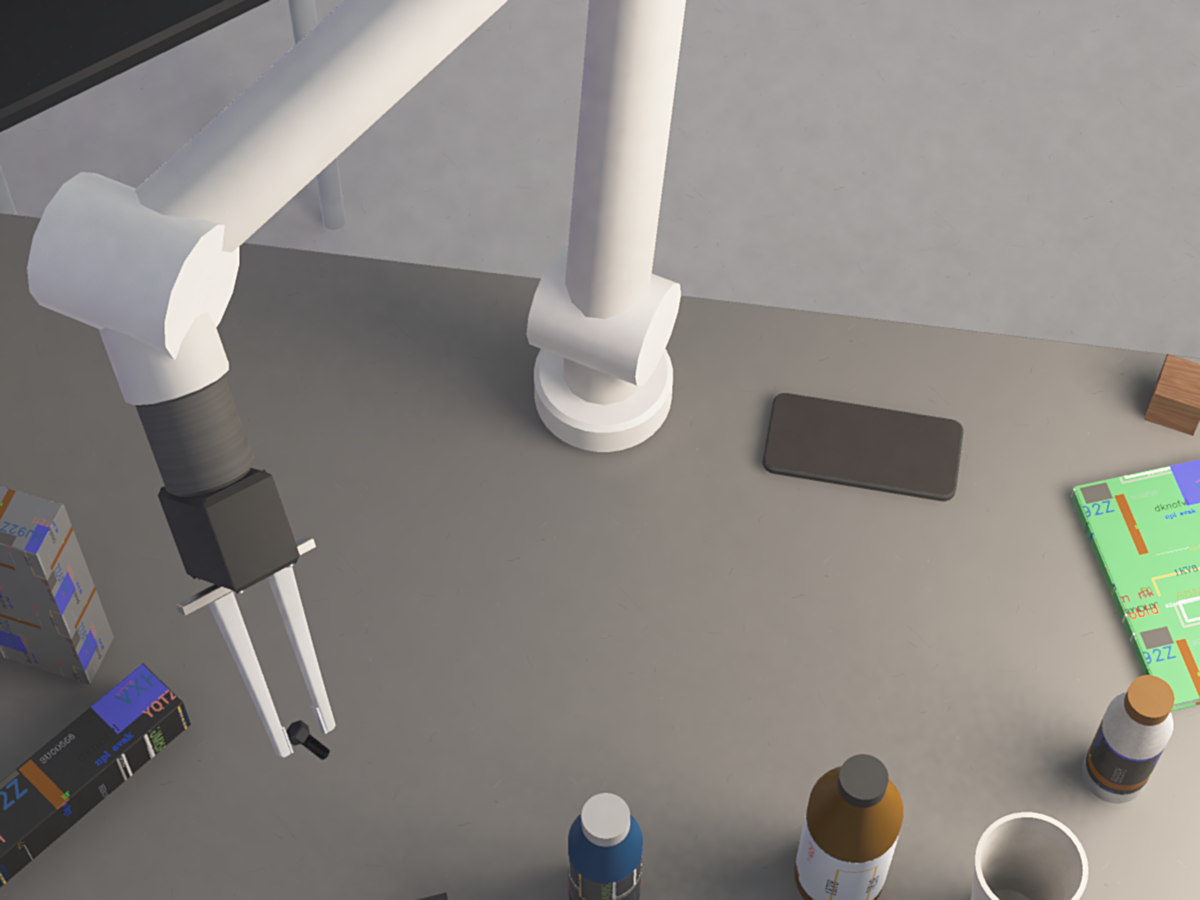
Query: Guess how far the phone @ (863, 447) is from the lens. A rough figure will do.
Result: 1.7 m
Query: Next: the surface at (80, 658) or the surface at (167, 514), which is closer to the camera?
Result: the surface at (167, 514)
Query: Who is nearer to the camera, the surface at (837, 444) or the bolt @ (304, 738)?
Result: the bolt @ (304, 738)
